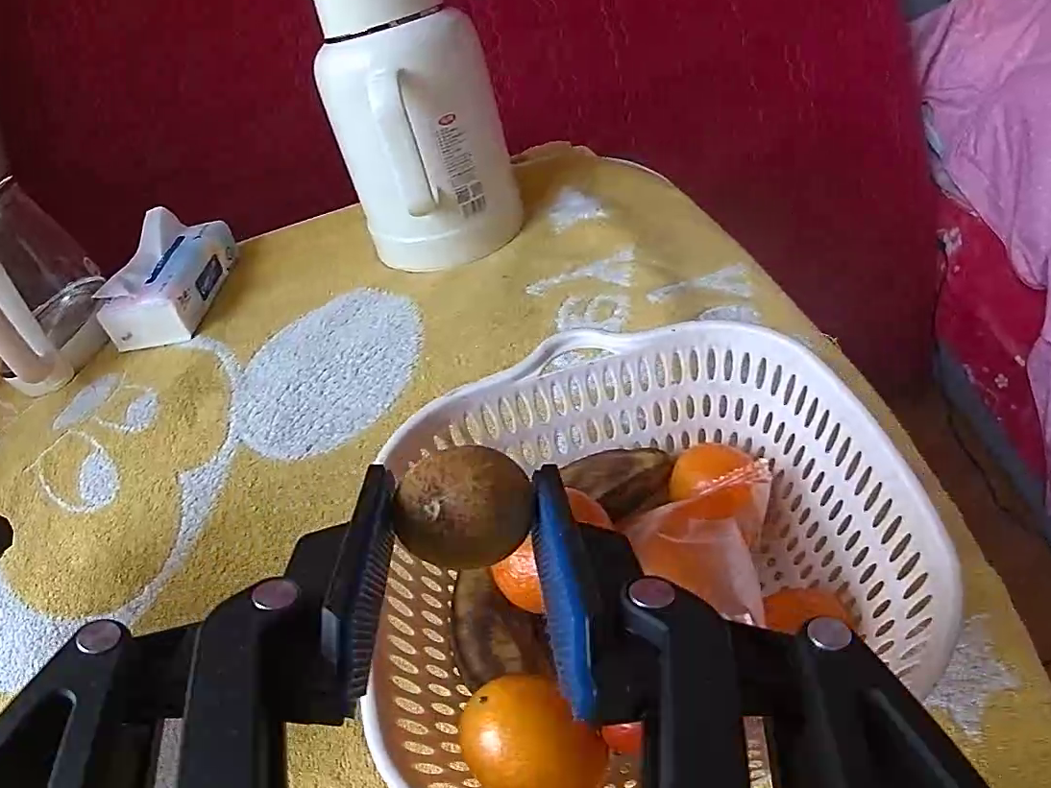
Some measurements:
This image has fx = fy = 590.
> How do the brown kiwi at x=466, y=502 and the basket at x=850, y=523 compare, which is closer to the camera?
brown kiwi
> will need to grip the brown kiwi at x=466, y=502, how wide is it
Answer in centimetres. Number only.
2.6
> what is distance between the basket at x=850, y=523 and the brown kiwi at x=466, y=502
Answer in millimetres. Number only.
141
